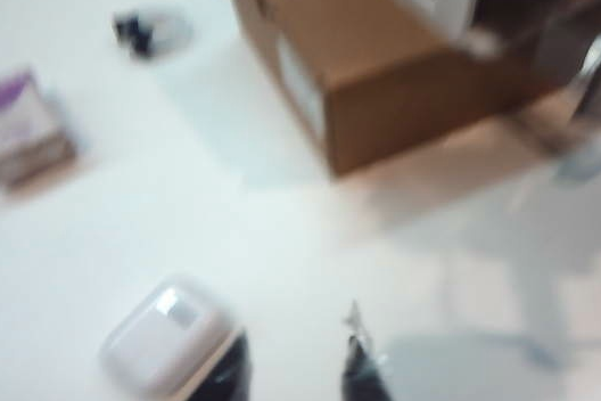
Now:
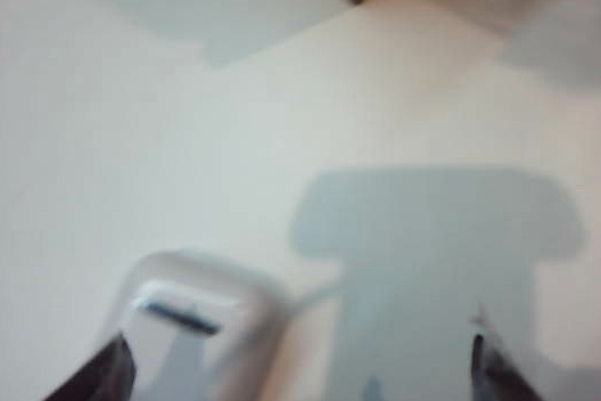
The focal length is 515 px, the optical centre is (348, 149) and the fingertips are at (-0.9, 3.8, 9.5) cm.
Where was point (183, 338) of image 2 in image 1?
[170, 326]
